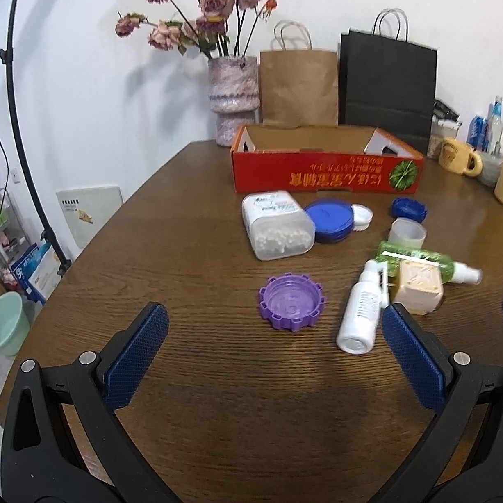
> So how far away from us is the small white cap located at x=463, y=274 in this picture (inches)? Roughly is fine.
8 in
> From this photo, how wide is the purple toothed cap located at x=292, y=302 (inches)? Roughly is fine.
2 in
> How far back from the lens is the blue round lid located at x=331, y=215 (inches)? Roughly is fine.
12 in
